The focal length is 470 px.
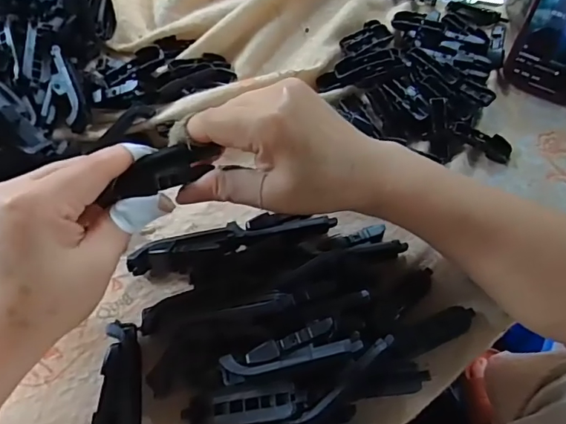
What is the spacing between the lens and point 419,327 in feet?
0.97

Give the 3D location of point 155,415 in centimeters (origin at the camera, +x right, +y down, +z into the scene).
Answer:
(-7.1, 11.6, 29.3)

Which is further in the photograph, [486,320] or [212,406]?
[486,320]

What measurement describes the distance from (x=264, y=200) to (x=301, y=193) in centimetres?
2.2

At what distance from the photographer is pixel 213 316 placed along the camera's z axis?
269mm

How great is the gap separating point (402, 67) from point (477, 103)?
0.07m

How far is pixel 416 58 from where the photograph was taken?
1.304ft

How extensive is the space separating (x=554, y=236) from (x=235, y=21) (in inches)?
12.14

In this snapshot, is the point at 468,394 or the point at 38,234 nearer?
the point at 38,234

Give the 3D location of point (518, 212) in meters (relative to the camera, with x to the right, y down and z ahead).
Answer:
(0.141, 0.000, 0.268)

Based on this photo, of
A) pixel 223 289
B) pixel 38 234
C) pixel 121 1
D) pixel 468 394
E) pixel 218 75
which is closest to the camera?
pixel 38 234

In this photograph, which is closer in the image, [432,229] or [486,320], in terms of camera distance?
[432,229]

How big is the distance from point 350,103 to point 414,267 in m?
0.15

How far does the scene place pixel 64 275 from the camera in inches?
9.32

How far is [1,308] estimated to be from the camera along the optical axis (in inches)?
8.99

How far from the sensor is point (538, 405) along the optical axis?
0.41 meters

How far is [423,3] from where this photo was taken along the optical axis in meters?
0.45

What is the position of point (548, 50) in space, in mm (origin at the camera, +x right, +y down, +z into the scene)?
(229, -140, 374)

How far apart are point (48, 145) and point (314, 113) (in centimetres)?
20.4

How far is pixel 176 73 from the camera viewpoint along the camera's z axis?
1.274 feet

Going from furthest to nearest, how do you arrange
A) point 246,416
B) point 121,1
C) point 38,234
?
point 121,1, point 246,416, point 38,234

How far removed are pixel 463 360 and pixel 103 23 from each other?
39.9 cm

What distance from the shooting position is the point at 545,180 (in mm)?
357
